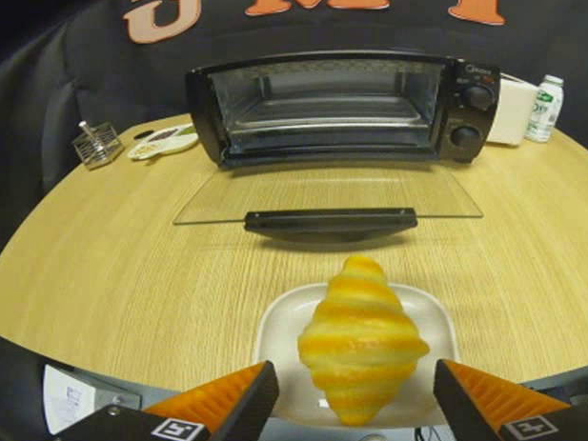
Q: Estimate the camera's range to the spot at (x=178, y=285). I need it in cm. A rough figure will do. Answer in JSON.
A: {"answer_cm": 29}
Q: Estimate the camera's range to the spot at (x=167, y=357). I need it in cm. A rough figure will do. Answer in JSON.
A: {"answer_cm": 22}
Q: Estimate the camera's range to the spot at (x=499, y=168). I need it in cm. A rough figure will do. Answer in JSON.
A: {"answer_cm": 40}
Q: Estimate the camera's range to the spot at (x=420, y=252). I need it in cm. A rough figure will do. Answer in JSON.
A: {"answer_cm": 28}
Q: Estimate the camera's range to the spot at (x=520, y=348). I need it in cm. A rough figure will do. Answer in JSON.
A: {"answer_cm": 18}
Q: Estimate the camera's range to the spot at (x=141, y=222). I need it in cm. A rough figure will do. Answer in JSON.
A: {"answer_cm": 39}
